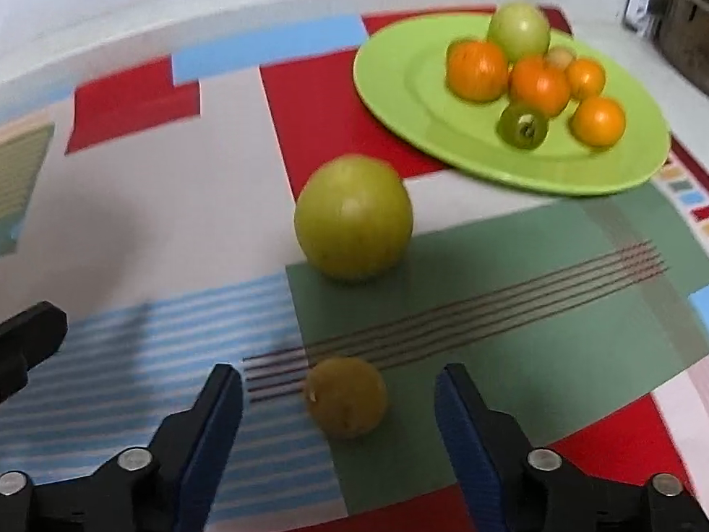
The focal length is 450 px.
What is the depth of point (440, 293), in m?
0.19
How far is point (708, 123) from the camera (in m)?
0.28
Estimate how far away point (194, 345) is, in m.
0.17
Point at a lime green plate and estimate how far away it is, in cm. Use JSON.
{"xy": [397, 74], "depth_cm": 27.8}
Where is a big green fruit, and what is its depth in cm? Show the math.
Location: (353, 210)
Opposite edges: (329, 162), (377, 274)
Size in pixels = sqrt((377 - 329)^2 + (274 - 162)^2) = 122 px
Physical size ≈ 4.7 cm
Distance from the camera = focal length * physical size / size in pixels = 450 * 4.7 / 122 = 17.3 cm
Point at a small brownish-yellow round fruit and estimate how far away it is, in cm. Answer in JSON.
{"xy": [345, 396], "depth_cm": 13.8}
